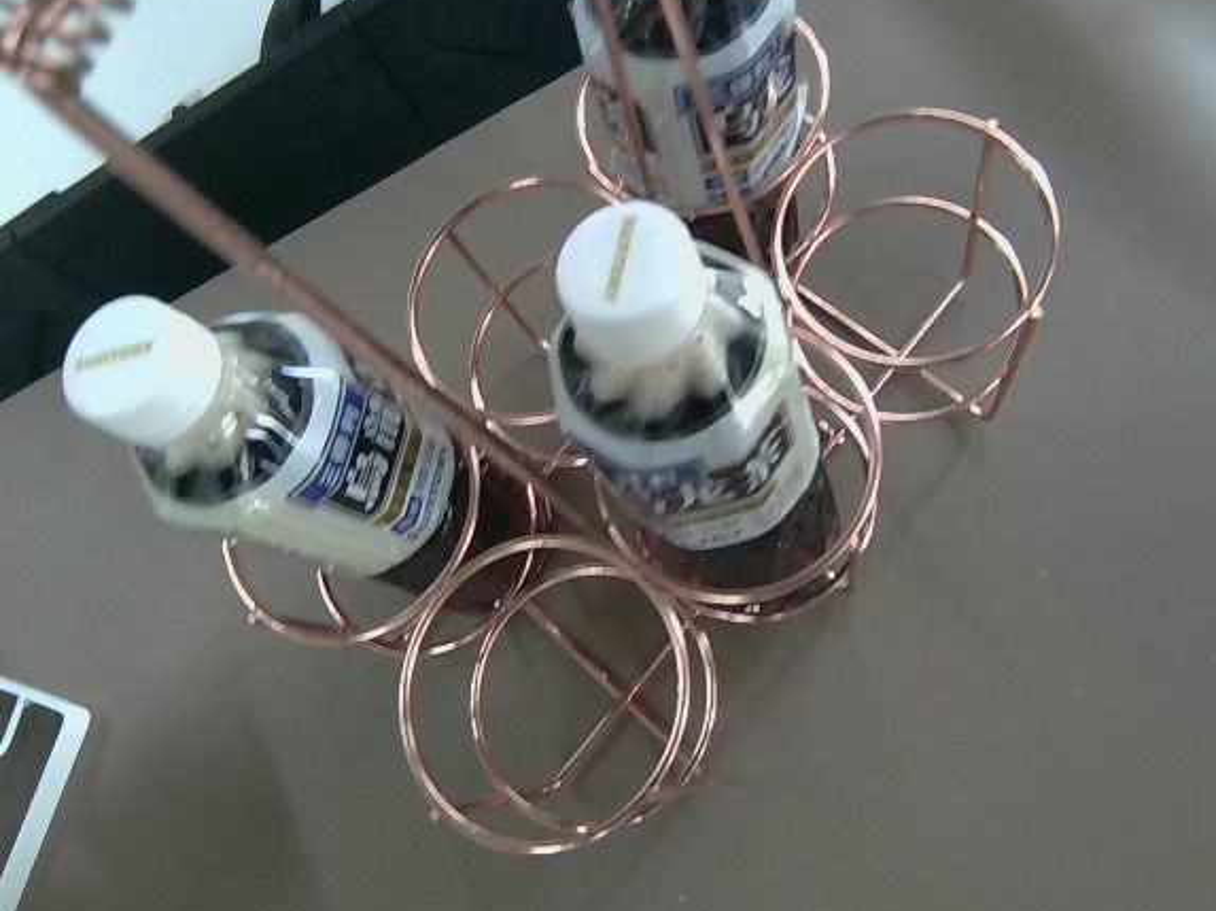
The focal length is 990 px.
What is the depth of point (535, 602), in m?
0.438
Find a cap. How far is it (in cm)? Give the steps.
Position in the image: (143, 364)
Edge pixels: (74, 336), (209, 404)
Apparent size = √((209 − 74)² + (404 − 336)²) = 151 px
Real size ≈ 3.9 cm
Depth = focal length × real size ÷ apparent size = 990 × 3.9 ÷ 151 = 25.6 cm
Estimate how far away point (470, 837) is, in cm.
39.8
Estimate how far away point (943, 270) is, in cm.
48.8
